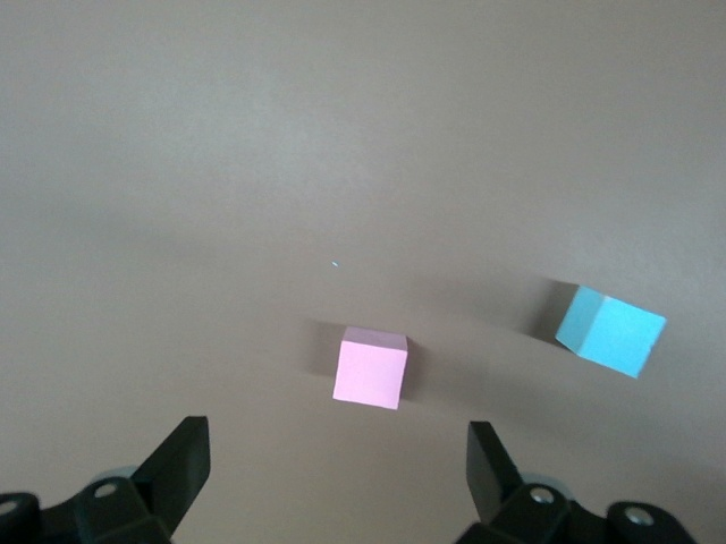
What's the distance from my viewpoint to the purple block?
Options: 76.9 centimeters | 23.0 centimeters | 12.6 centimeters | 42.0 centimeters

42.0 centimeters

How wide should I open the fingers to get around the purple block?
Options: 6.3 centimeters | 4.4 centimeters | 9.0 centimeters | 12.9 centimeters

6.3 centimeters

